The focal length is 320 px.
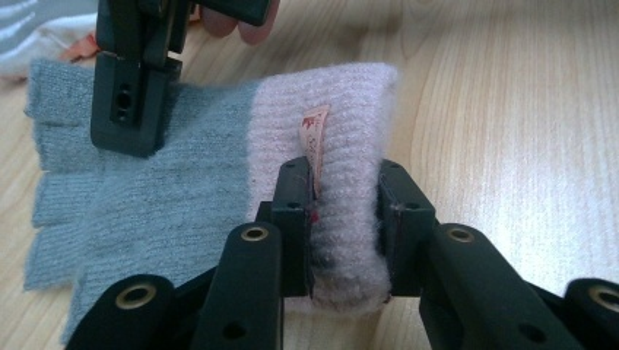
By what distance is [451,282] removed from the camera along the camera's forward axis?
61 mm

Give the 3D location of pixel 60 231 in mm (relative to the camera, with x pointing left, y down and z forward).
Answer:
(106, 24, 134)

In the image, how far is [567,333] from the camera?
0.154 feet

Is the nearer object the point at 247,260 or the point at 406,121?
the point at 247,260

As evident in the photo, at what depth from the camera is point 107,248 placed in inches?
4.63

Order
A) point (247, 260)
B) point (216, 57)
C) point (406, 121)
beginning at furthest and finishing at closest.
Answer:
point (216, 57), point (406, 121), point (247, 260)

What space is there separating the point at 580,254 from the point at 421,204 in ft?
0.226

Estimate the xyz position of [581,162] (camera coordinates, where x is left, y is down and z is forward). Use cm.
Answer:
(-10.1, -0.5, 11.7)

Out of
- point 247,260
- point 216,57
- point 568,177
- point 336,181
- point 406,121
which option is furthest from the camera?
point 216,57

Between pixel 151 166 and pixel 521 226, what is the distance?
146mm

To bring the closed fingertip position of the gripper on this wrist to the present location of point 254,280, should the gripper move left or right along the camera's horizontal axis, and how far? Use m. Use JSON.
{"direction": "left", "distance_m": 0.020}

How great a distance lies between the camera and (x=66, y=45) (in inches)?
8.19

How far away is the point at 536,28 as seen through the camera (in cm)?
15.5

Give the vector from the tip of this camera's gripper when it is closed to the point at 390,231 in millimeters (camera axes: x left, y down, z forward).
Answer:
(-11, 7, -33)

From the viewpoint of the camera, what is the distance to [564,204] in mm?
111

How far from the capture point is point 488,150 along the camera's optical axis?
0.127 meters

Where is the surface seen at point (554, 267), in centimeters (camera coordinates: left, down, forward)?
(-7.9, 3.0, 10.2)

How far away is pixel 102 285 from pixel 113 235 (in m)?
0.020

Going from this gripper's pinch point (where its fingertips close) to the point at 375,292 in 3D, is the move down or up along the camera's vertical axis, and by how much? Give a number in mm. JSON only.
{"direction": "down", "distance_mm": 23}

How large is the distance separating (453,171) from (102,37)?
147 mm

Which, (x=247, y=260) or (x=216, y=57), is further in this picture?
(x=216, y=57)

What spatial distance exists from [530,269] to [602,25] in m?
0.127

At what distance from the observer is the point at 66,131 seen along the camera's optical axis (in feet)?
0.496

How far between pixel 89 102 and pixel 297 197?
0.131 meters

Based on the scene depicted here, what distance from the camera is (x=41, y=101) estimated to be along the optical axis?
0.476 ft

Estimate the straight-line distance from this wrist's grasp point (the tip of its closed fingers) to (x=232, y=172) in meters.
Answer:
0.044
